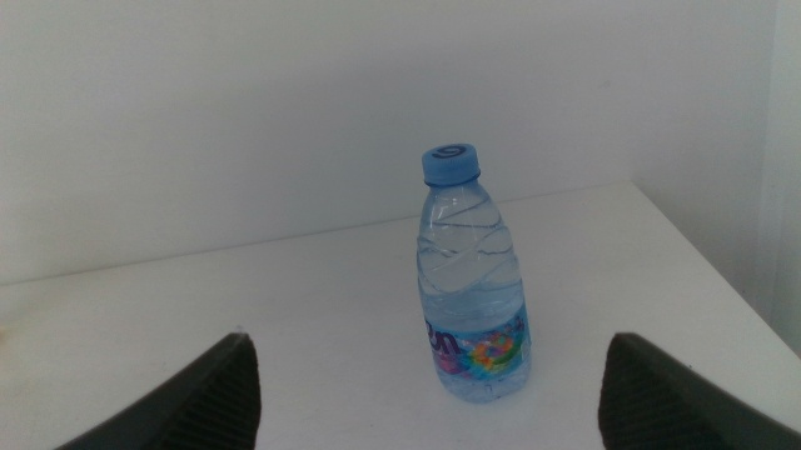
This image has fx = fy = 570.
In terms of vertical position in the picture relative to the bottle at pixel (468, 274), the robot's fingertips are further down.
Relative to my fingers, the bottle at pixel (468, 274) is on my right.
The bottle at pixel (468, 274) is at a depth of 332 mm.
